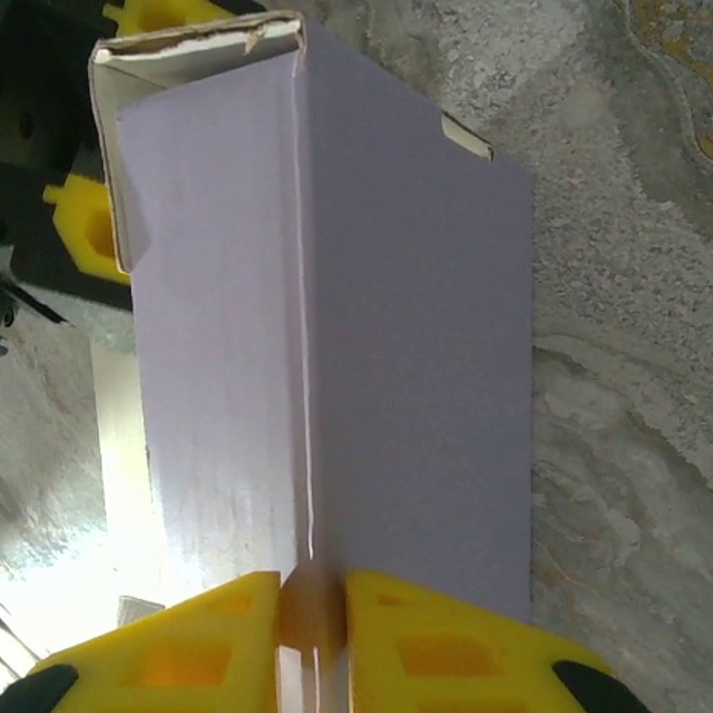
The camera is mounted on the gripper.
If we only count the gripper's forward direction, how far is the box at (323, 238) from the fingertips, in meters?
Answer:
0.021 meters
